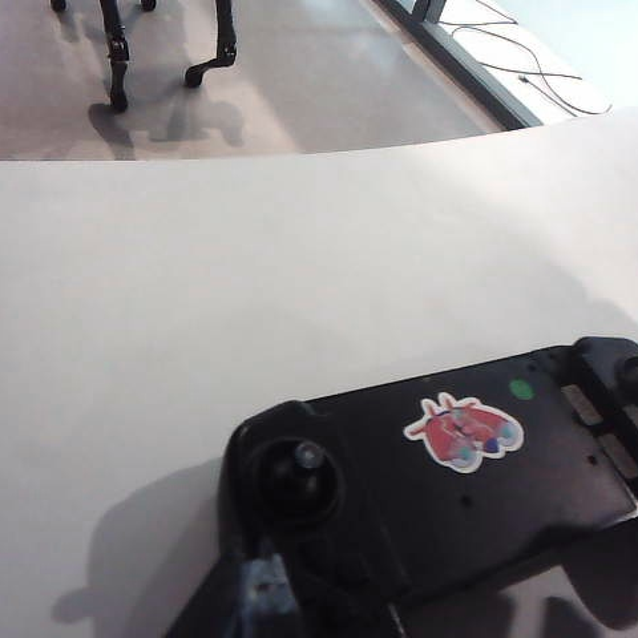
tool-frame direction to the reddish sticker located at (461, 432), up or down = down
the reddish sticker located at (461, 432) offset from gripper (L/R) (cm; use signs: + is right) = 7
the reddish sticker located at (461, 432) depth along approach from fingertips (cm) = 14
